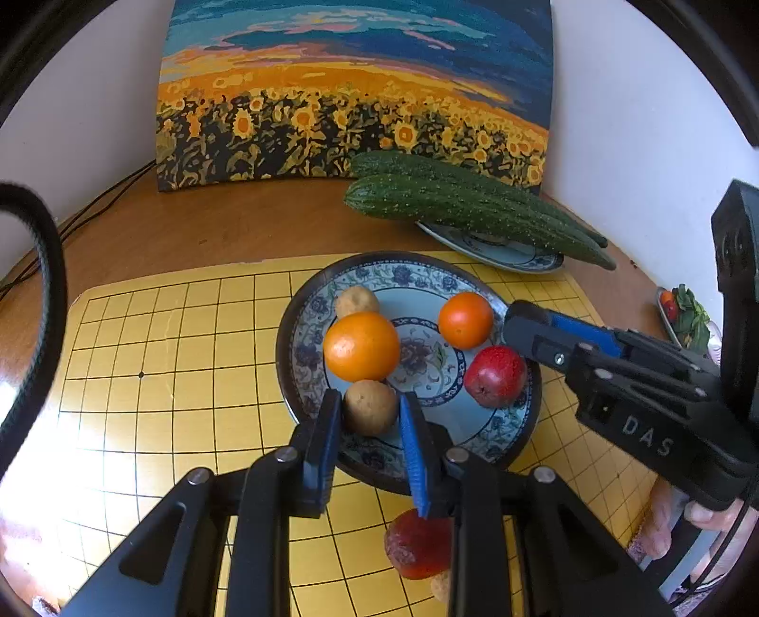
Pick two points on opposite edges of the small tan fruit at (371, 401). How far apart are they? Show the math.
Physical span ≈ 2.4 cm
Edge pixels: (371, 380), (371, 436)
Apparent span = 436 - 380 = 56 px
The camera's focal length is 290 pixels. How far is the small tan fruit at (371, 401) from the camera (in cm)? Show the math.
Depth = focal length × physical span / apparent span = 290 × 2.4 / 56 = 12.4 cm
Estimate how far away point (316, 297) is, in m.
0.164
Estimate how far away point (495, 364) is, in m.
0.130
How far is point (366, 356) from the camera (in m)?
0.125
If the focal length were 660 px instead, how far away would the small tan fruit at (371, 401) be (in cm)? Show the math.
Depth = focal length × physical span / apparent span = 660 × 2.4 / 56 = 28.3 cm
